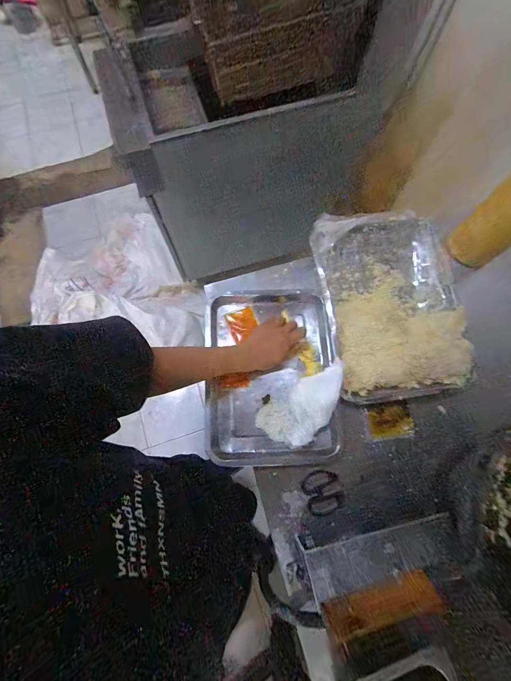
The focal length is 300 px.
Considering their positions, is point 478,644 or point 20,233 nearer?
point 478,644

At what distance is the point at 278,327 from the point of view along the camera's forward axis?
23.79 inches

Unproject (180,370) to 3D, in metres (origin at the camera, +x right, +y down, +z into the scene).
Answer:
(-0.125, 0.052, 0.503)

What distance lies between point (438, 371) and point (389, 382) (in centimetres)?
9.8

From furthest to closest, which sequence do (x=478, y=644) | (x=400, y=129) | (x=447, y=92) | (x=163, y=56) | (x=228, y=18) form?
(x=400, y=129), (x=447, y=92), (x=163, y=56), (x=228, y=18), (x=478, y=644)

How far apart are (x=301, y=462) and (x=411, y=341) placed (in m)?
0.318

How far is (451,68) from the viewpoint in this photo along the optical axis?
0.926 meters

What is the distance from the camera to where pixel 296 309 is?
0.663 m

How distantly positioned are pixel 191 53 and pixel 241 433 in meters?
0.933

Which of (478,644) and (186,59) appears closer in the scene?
(478,644)

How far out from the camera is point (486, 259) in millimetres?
704

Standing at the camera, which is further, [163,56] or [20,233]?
[20,233]

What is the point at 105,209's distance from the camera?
168.6 centimetres

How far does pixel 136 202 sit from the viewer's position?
162.0 centimetres

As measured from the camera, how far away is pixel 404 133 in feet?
3.619

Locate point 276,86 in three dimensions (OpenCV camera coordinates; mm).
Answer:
(55, -680, 819)

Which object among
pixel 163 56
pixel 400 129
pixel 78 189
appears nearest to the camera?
pixel 163 56

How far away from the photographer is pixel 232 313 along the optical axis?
2.171 ft

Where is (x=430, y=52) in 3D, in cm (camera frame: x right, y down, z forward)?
(51.2, -84.2, 91.0)

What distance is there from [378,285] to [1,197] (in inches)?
93.63

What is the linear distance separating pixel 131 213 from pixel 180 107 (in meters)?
0.867

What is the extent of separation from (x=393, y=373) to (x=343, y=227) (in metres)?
0.325

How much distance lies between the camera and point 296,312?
0.664 metres
